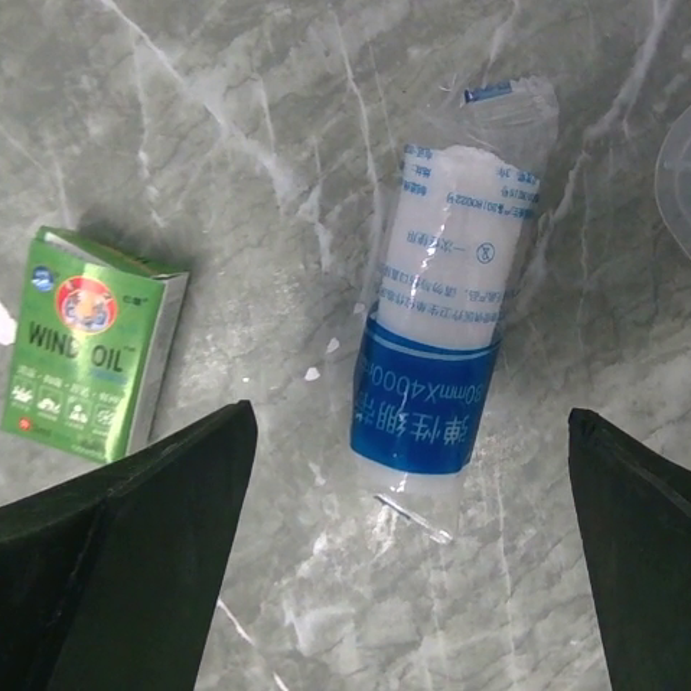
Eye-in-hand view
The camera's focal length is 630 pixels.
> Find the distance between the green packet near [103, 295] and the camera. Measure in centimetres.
15.7 centimetres
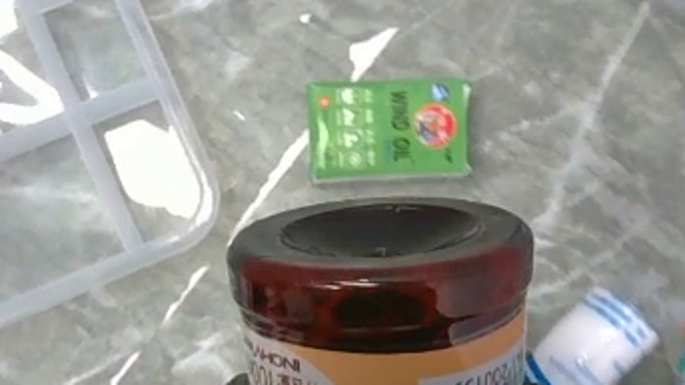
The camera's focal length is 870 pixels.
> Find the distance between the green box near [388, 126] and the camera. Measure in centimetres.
31.2 centimetres
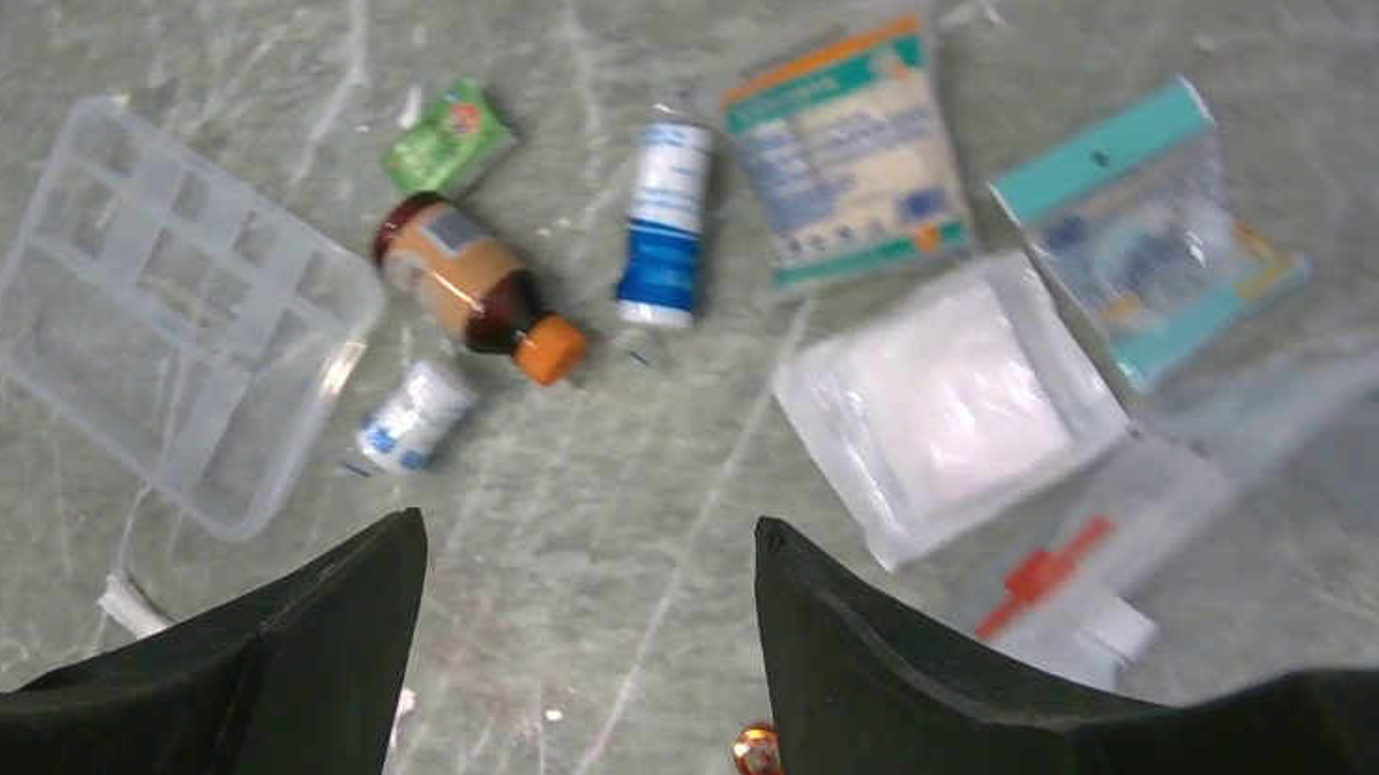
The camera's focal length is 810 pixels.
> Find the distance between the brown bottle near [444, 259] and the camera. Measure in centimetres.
34.4 centimetres
